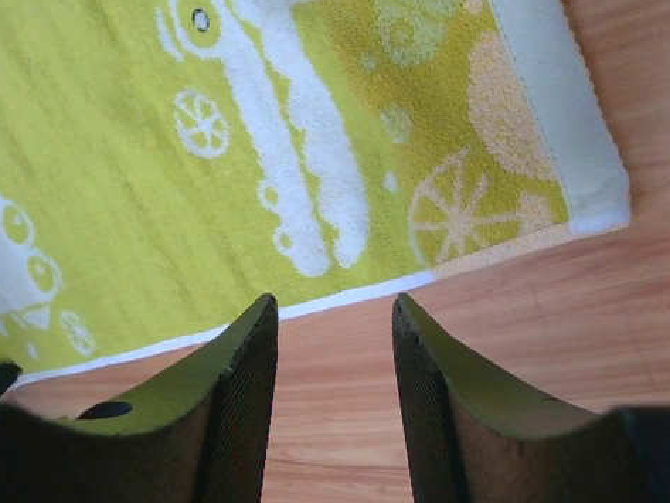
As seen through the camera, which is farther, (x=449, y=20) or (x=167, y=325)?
(x=167, y=325)

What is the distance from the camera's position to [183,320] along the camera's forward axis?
1.032ft

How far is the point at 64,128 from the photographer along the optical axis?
0.302 meters

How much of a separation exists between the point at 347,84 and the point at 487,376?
0.146 meters

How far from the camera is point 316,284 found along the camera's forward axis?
0.835 ft

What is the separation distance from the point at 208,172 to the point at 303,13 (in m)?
0.091

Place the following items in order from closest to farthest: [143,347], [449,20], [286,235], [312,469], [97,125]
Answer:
[449,20] < [286,235] < [97,125] < [312,469] < [143,347]

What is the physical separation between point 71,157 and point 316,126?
0.167 meters

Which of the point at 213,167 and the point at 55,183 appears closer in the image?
the point at 213,167

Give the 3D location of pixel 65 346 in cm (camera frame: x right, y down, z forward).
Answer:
(-19.3, 6.8, 39.5)

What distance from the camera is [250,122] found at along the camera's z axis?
237 mm

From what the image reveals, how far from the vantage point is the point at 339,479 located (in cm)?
30.2

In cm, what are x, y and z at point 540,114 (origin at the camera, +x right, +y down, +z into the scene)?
(6.8, -4.5, 17.8)

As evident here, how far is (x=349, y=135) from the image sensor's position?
21.6 centimetres

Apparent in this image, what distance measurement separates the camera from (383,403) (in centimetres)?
26.3

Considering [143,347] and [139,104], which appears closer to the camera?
[139,104]

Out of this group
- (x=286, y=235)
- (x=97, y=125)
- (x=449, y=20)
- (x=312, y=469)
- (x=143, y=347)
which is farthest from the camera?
(x=143, y=347)

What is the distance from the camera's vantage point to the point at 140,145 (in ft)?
0.908

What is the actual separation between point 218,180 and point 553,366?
0.166m

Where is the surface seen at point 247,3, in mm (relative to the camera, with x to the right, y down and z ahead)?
(-35, -99, 215)

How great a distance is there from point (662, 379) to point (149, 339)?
0.894 feet

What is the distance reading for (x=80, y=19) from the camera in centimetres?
26.4
